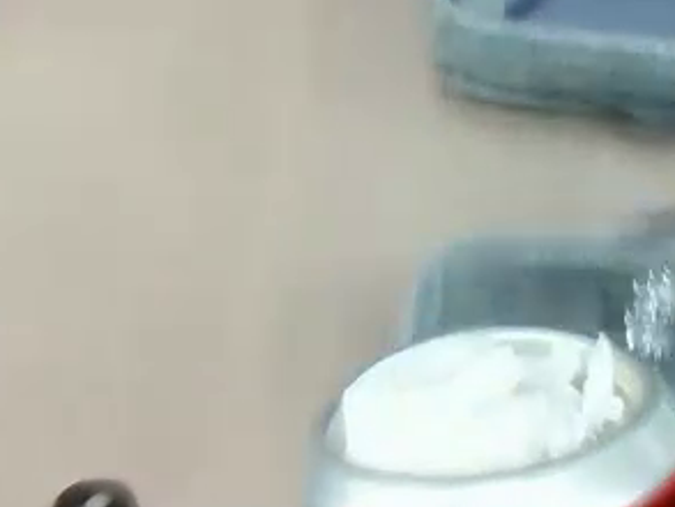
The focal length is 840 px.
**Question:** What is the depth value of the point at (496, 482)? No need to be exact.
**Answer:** 8 centimeters

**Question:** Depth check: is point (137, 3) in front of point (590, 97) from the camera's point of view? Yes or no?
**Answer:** no

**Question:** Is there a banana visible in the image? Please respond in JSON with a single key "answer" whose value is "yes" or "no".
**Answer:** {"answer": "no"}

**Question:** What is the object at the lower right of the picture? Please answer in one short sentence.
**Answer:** It is a round, pale, open-topped container with white material inside.

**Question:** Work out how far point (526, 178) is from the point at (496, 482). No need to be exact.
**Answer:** 32 centimeters

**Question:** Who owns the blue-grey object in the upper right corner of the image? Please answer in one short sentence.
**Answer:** The owner of that object cannot be determined from the photo.

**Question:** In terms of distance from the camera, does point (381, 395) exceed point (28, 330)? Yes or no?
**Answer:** no

